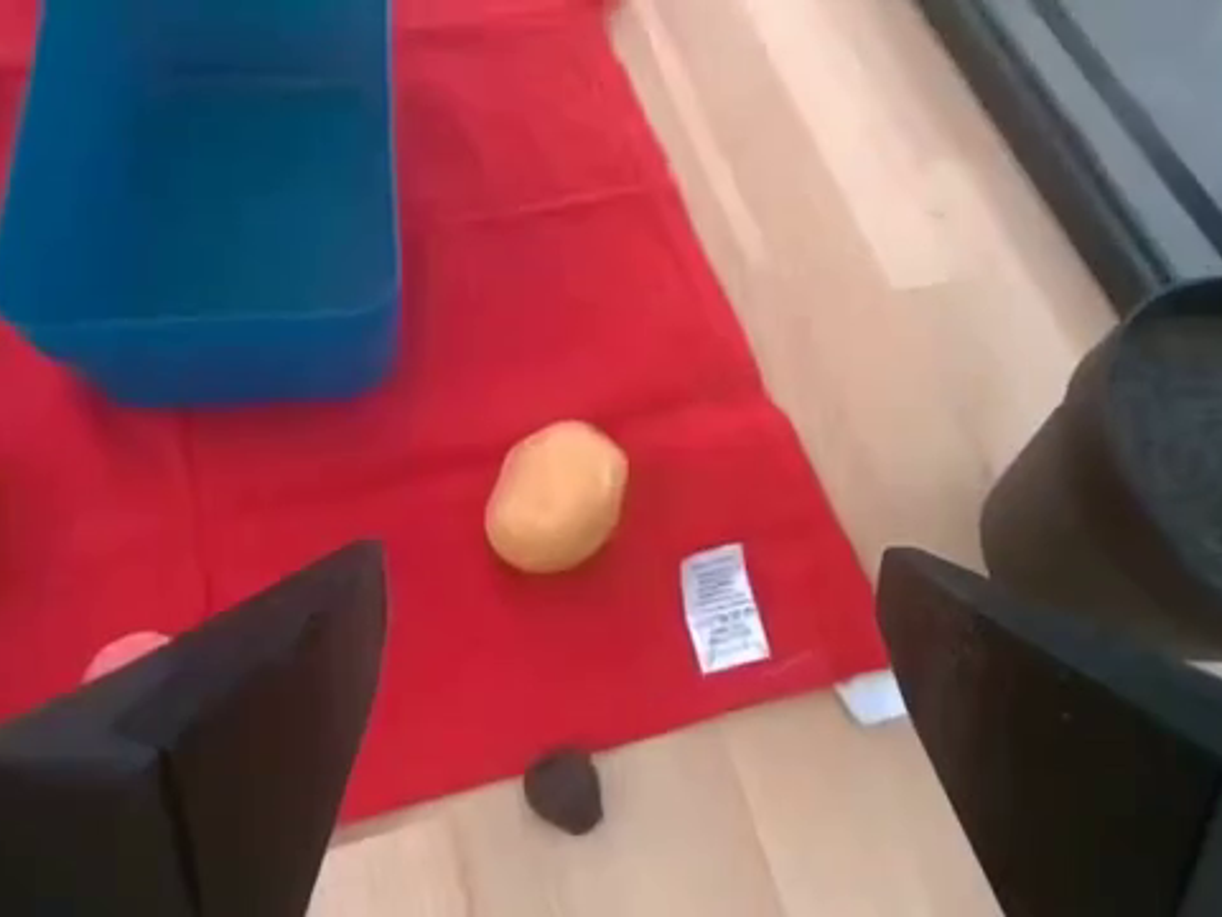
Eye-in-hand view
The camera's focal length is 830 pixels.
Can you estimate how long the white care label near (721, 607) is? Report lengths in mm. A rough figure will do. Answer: 41
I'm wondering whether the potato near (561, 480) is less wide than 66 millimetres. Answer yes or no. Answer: Yes.
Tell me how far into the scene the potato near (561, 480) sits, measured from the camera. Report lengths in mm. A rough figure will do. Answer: 274
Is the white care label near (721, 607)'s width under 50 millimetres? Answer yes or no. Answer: Yes.
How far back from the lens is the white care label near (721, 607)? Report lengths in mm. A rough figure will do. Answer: 290
